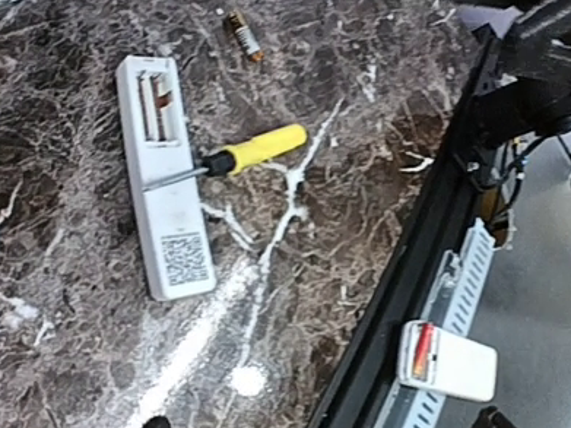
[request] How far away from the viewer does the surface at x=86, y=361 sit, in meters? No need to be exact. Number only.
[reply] 0.25
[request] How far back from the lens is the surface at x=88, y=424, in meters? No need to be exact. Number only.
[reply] 0.25
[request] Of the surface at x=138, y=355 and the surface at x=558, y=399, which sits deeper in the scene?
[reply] surface at x=558, y=399
